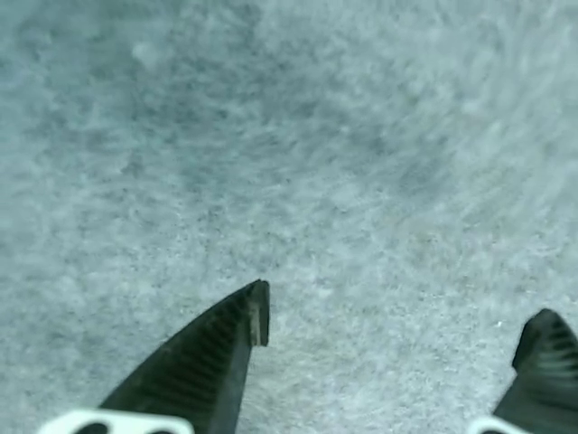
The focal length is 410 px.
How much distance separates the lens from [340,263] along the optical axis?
0.151m

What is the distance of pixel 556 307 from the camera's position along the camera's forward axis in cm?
15.9

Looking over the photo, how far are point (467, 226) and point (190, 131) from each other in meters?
0.102

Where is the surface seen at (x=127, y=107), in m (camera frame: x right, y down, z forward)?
(-0.056, -0.036, 0.132)

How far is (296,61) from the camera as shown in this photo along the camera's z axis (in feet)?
0.419

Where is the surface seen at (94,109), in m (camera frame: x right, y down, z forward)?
(-0.067, -0.035, 0.133)

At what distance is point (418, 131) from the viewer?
13.5 cm

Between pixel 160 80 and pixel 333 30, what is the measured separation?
0.056 meters

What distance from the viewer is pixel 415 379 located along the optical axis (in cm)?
16.9

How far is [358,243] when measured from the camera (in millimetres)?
148

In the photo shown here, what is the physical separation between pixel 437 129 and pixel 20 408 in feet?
0.661

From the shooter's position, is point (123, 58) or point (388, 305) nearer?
point (123, 58)

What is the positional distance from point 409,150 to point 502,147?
0.031 metres

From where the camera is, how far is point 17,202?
14.3cm

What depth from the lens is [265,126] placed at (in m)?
0.134

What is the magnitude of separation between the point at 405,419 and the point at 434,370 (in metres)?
0.028

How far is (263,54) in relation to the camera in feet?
0.417

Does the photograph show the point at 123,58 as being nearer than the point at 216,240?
Yes

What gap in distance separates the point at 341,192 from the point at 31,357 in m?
0.140

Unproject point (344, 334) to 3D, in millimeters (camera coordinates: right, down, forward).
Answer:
(17, 46, 161)

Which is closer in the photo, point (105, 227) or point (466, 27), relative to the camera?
point (466, 27)
